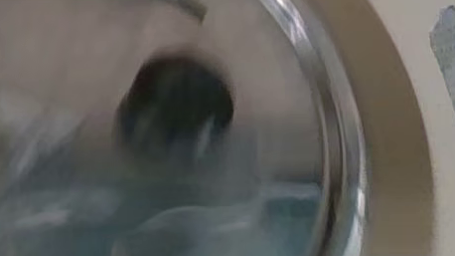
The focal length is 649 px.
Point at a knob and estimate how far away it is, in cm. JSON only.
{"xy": [176, 106], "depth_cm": 28.7}
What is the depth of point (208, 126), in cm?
28.7
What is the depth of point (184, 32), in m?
0.30
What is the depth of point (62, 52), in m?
0.28
